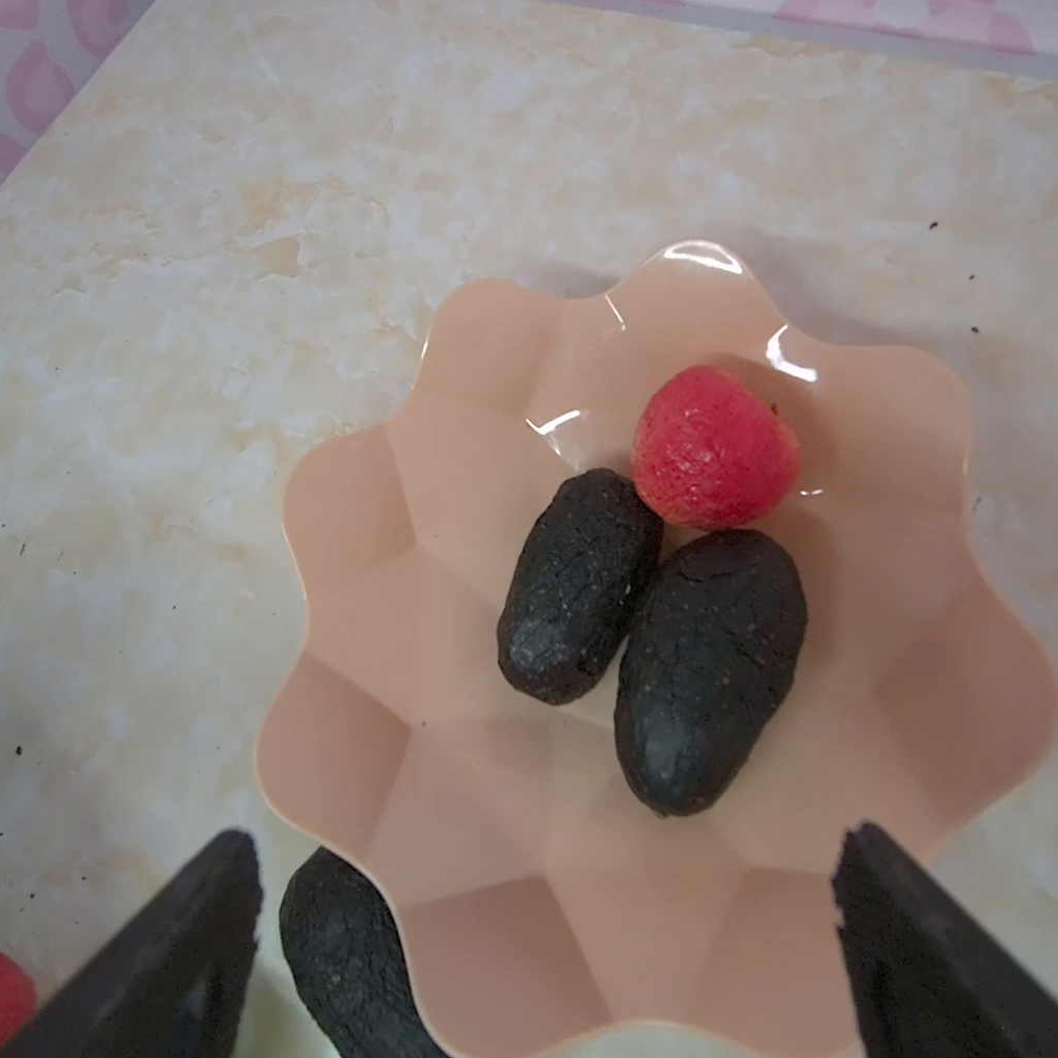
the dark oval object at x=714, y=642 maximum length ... 9 cm
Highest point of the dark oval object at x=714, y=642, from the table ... 6 cm
